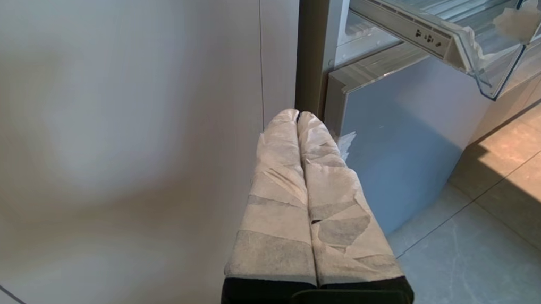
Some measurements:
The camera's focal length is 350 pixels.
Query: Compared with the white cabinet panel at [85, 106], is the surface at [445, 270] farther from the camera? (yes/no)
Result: Yes.
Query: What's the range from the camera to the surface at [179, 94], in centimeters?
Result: 47.0
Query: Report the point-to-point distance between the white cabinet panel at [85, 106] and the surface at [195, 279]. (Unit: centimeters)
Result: 55.9
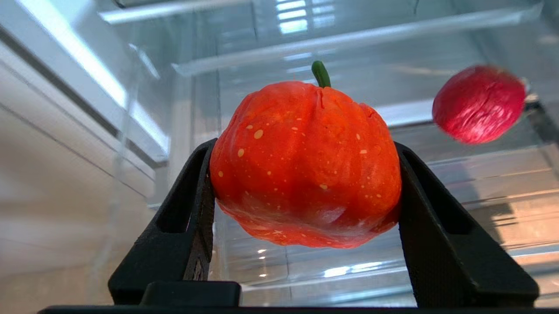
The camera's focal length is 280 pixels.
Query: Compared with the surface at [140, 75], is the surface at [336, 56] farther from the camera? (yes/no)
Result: Yes.
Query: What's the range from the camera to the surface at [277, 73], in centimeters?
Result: 37.1
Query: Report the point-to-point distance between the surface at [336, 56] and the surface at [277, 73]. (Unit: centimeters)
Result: 8.4
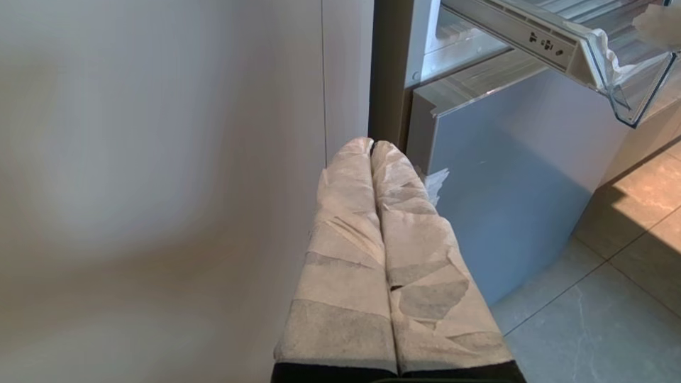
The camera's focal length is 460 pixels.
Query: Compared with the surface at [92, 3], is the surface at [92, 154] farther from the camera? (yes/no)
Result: Yes.
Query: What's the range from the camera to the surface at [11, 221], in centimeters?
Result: 41.8
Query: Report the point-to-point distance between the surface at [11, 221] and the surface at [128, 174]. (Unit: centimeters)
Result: 10.8
